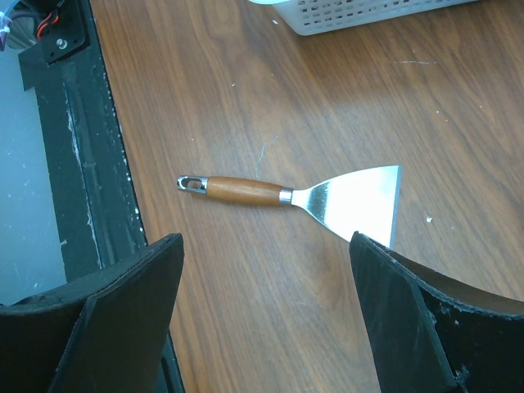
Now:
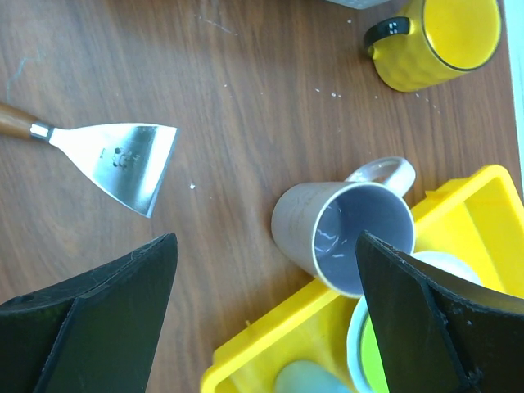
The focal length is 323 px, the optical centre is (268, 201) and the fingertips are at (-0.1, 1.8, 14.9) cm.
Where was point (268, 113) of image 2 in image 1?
[495, 124]
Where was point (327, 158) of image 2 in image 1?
out of view
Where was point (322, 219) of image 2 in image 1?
out of view
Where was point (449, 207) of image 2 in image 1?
out of view
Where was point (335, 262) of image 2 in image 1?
out of view
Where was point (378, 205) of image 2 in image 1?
out of view
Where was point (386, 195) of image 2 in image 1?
out of view
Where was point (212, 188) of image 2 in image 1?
[452, 217]
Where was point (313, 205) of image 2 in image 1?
out of view
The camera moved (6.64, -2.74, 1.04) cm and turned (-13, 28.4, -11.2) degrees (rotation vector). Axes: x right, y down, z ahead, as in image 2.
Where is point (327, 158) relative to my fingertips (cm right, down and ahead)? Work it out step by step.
Match in image 1: out of view, so can't triangulate
Depth by eye ≈ 35.0 cm
Right of the camera = (x - centre x) * depth / focal length = (327 - 268) * 35.0 / 323 = 6.4 cm
Down from the camera = (y - centre y) * depth / focal length = (158 - 201) * 35.0 / 323 = -4.7 cm
From the fingertips = (right, down, depth) - fingertips = (6.4, -4.7, 35.0) - (-0.1, 1.8, 14.9) = (6.5, -6.5, 20.1) cm
Between the fingers? no
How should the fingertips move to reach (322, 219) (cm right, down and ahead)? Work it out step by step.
Match in image 1: out of view, so can't triangulate
Depth by eye ≈ 33.0 cm
Right of the camera = (x - centre x) * depth / focal length = (322 - 268) * 33.0 / 323 = 5.5 cm
Down from the camera = (y - centre y) * depth / focal length = (219 - 201) * 33.0 / 323 = 1.8 cm
From the fingertips = (right, down, depth) - fingertips = (5.5, 1.8, 33.0) - (-0.1, 1.8, 14.9) = (5.6, 0.0, 18.1) cm
Between the fingers? no
